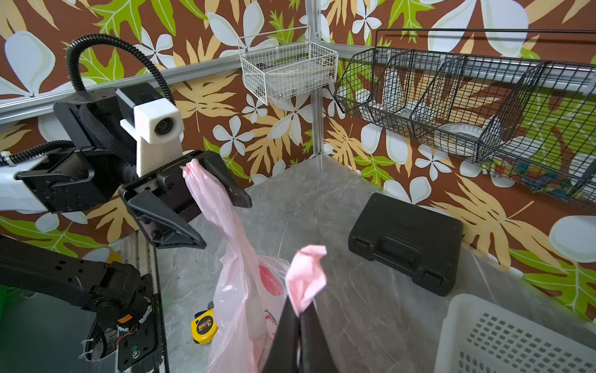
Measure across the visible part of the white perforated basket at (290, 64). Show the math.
Real size ≈ 29.8 cm
Edge pixels: (242, 72), (338, 56)
Apparent size = √((338 - 242)² + (72 - 56)²) = 97 px
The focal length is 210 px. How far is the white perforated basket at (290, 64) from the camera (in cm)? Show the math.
Distance from the camera = focal length × real size / apparent size = 210 × 29.8 / 97 = 64.5 cm
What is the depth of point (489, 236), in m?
0.518
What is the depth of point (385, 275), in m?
0.513
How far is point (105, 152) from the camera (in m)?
0.254
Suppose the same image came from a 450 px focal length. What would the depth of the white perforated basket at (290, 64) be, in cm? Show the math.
Distance from the camera = focal length × real size / apparent size = 450 × 29.8 / 97 = 138.2 cm
